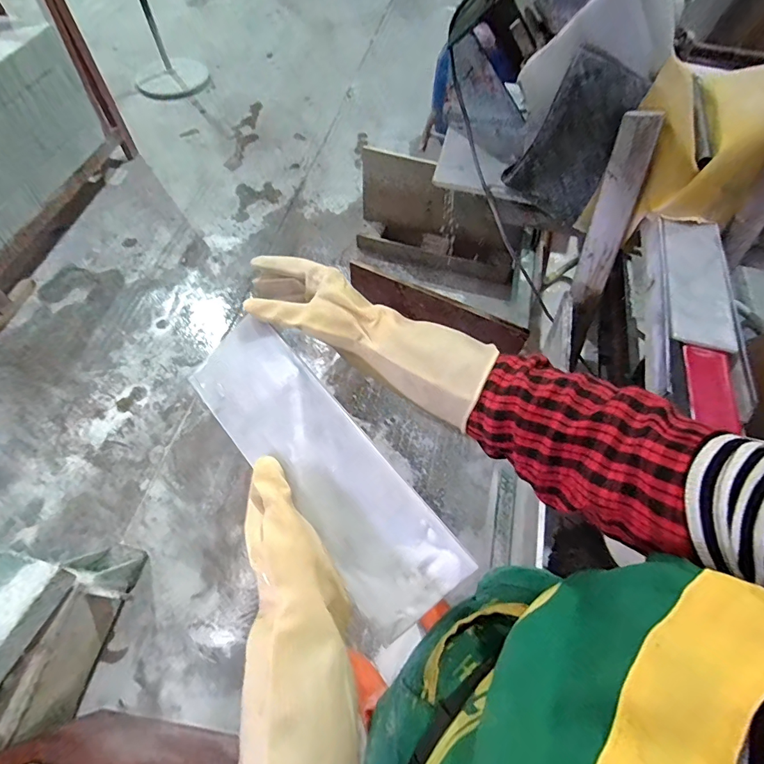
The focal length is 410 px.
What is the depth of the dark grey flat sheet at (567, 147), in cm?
78.6
